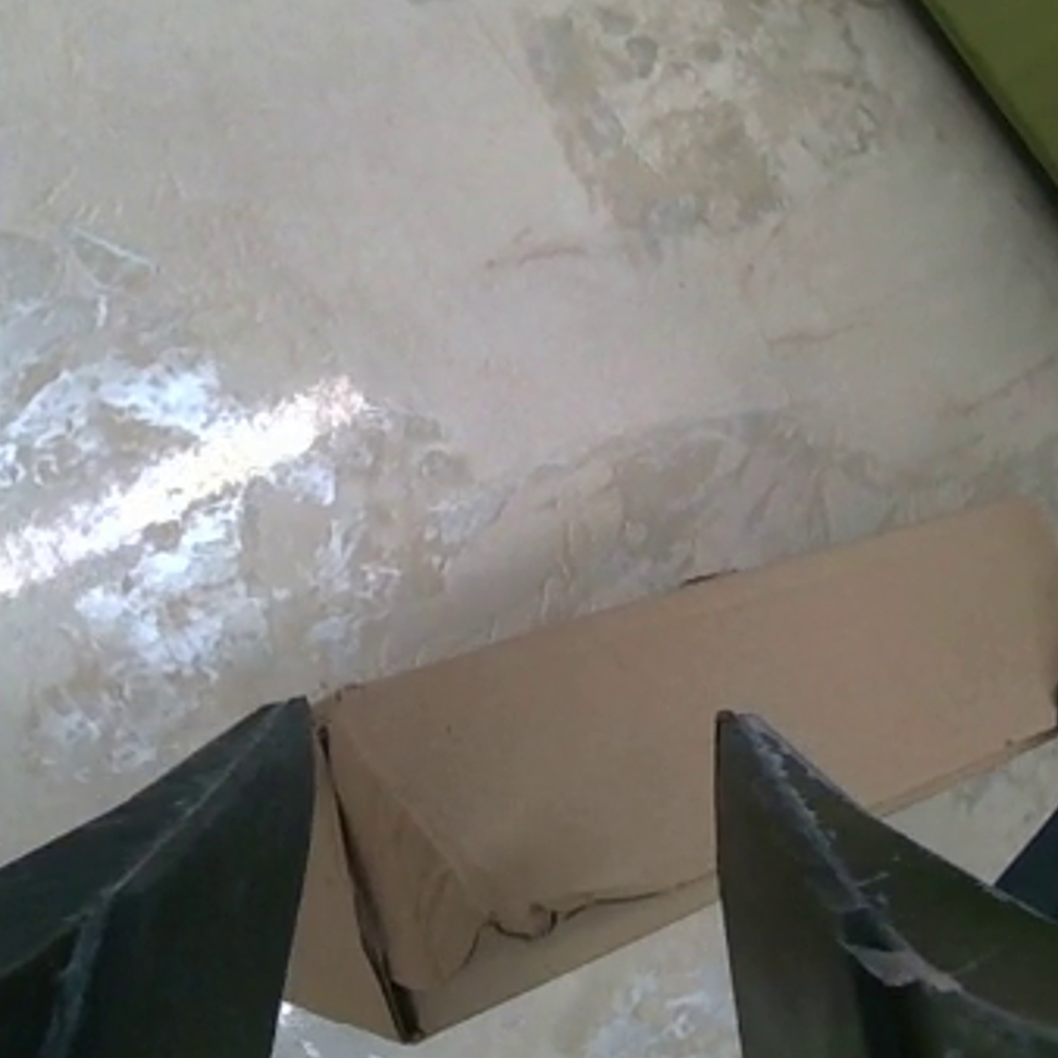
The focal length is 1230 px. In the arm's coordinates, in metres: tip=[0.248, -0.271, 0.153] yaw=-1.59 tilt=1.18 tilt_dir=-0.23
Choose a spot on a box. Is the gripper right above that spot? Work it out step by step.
Box: pixel (809, 680)
Spot straight below the gripper: (374, 768)
Offset right in the picture ≈ 0.081 m
Offset up in the picture ≈ 0.020 m
Picture right, in the arm's axes = (cos(yaw), sin(yaw)) = (cos(-1.59), sin(-1.59)) = (-0.019, -1.000)
Picture up, in the arm's axes = (-sin(yaw), cos(yaw)) = (1.000, -0.019)
Move = offset right * picture right + offset up * picture up = 0.081 * (-0.019, -1.000) + 0.020 * (1.000, -0.019) = (0.018, -0.081) m
New position = tip + move = (0.248, -0.271) + (0.018, -0.081) = (0.266, -0.352) m
Length of the move = sqrt(0.018^2 + (-0.081)^2) = 0.083 m
Lined up (within 0.02 m)? 0.083 >= 0.02, so no
